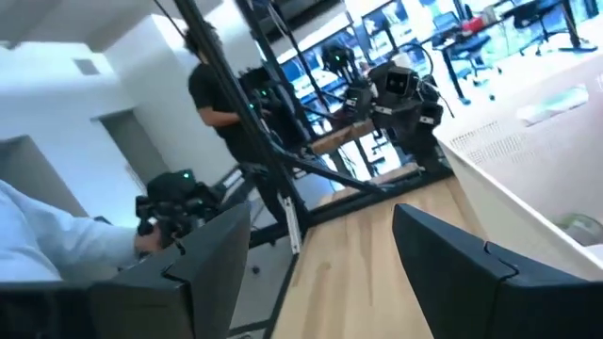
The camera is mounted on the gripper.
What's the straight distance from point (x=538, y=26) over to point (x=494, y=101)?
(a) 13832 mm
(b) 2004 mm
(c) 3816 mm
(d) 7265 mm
c
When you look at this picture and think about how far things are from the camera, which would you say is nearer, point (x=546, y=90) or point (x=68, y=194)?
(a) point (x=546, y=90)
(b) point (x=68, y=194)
a
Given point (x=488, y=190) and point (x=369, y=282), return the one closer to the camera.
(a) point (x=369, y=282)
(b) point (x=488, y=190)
b
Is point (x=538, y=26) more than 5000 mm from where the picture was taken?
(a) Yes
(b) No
b
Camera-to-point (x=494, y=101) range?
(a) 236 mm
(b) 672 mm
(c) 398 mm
c
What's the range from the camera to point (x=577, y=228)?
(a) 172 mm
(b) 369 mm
b
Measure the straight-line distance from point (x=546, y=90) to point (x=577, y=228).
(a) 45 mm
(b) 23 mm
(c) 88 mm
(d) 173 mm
d
